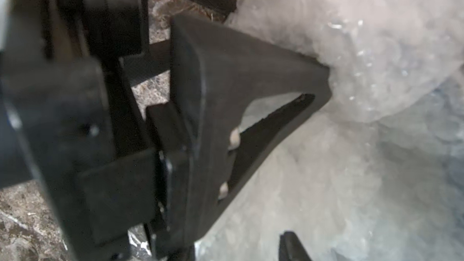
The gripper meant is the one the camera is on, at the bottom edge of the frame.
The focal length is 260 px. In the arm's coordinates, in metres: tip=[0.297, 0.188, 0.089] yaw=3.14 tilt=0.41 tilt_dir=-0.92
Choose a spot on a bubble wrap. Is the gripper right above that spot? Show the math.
Bubble wrap: pixel (369, 38)
Spot straight below the gripper: (268, 165)
Offset right in the picture ≈ 0.042 m
Offset up in the picture ≈ 0.070 m
Picture right, in the arm's axes = (cos(yaw), sin(yaw)) = (cos(3.14), sin(3.14)) = (-1.000, 0.002)
Picture up, in the arm's axes = (-sin(yaw), cos(yaw)) = (-0.002, -1.000)
Move = offset right × picture right + offset up × picture up = 0.042 × (-1.000, 0.002) + 0.070 × (-0.002, -1.000) = (-0.042, -0.070) m
Goal = tip + move = (0.297, 0.188) + (-0.042, -0.070) = (0.255, 0.118) m
Length of the move = √((-0.042)² + (-0.070)²) = 0.082 m
Lined up (within 0.02 m)? 0.082 ≥ 0.02, so no
